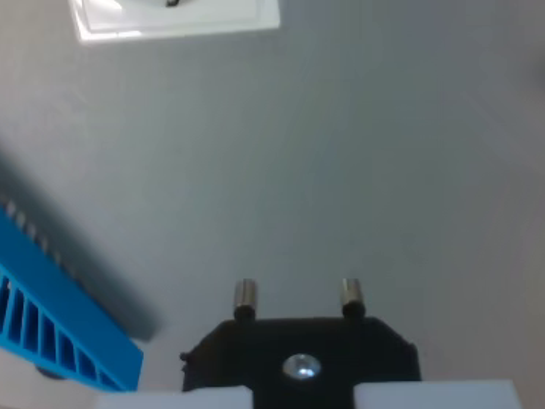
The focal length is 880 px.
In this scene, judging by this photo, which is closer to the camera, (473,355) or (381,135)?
(381,135)

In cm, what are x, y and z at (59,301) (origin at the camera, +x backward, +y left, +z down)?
(-33.8, 8.0, 3.6)

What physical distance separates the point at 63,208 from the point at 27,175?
0.063 feet

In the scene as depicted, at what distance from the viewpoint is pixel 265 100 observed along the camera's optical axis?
321 millimetres

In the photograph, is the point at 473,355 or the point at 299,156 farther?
the point at 473,355

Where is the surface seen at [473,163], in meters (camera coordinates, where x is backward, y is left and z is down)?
(-0.332, -0.076, -0.015)

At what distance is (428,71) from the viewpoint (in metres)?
0.314

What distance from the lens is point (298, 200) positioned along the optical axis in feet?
1.120

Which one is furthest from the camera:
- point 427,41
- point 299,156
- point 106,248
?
point 106,248

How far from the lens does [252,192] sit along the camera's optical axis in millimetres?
341

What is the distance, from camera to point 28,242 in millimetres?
341

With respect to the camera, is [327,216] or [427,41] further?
[327,216]

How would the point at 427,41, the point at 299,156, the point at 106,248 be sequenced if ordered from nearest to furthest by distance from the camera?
the point at 427,41 → the point at 299,156 → the point at 106,248

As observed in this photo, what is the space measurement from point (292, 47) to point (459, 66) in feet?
0.196

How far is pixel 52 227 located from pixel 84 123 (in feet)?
0.159

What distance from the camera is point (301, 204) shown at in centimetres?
34.3

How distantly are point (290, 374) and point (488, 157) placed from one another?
0.231 m

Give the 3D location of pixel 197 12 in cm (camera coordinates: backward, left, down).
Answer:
(-25.2, 2.2, -5.5)

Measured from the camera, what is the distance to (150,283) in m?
0.363

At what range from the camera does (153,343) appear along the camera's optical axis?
0.378 meters

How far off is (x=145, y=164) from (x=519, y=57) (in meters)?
0.142

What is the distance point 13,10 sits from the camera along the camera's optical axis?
1.006ft

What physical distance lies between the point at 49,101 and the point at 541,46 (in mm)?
177
